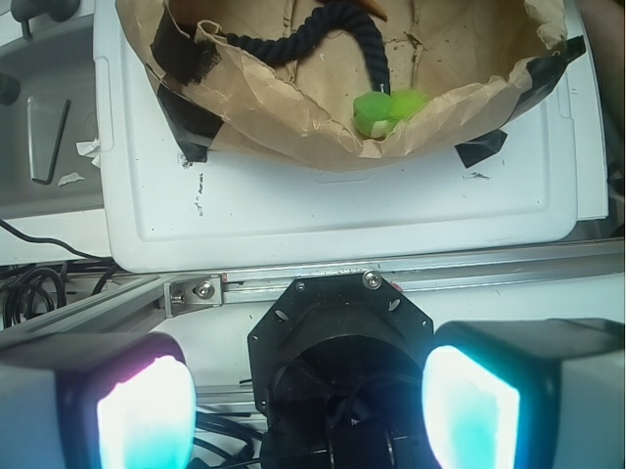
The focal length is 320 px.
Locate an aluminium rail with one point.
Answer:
[469, 274]

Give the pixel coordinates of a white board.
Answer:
(342,210)

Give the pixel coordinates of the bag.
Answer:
(293, 127)

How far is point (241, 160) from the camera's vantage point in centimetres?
26.5
